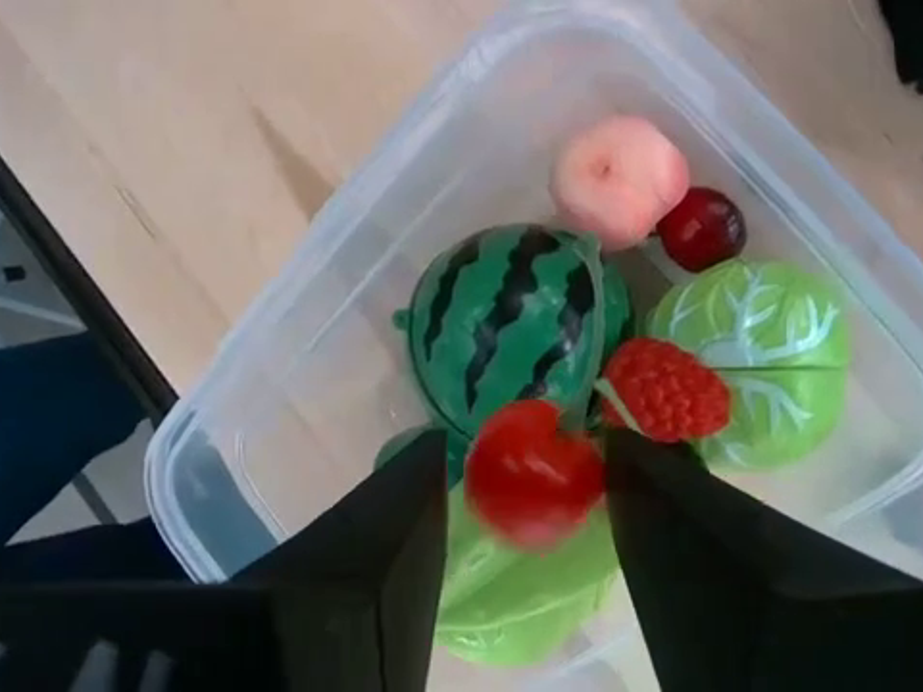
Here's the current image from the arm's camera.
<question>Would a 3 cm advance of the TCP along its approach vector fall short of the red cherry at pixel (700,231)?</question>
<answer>yes</answer>
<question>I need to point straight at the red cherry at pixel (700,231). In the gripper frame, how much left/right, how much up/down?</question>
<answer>46 mm right, then 28 mm up</answer>
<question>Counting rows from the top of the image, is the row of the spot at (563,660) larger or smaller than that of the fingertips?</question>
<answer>larger</answer>
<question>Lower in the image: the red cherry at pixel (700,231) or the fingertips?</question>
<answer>the fingertips</answer>
